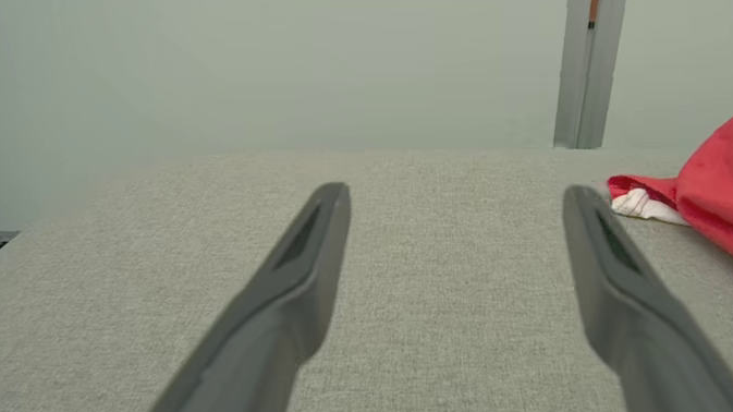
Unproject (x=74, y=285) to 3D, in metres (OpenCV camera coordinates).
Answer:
(-0.185, 0.050, 0.364)

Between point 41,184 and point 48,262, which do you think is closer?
point 48,262

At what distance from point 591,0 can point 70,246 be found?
66.7 cm

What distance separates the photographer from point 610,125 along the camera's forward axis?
764 millimetres

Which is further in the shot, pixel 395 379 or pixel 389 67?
pixel 389 67

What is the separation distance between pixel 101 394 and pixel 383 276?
157mm

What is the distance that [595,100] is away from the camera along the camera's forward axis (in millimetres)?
749

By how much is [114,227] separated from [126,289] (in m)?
0.092

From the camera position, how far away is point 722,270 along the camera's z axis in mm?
303

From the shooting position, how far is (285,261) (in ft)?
0.296

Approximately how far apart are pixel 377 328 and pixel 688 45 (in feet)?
2.179

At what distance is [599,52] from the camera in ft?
2.336

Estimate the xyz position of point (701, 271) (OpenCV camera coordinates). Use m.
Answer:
(0.206, 0.041, 0.305)

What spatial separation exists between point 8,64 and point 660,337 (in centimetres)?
98.9

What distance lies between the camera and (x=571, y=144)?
791mm

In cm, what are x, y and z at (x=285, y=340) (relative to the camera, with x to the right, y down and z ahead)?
(-1.1, 1.9, 7.9)

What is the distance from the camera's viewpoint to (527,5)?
69.4cm

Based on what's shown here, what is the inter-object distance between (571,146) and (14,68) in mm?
856

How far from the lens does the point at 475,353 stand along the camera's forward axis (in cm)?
27.3

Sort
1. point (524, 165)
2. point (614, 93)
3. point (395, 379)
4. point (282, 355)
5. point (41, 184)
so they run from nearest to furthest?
point (282, 355), point (395, 379), point (524, 165), point (614, 93), point (41, 184)

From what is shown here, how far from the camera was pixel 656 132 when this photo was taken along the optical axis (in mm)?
759

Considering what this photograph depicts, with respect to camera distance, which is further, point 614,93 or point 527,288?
point 614,93

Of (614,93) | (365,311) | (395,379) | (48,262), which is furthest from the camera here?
(614,93)
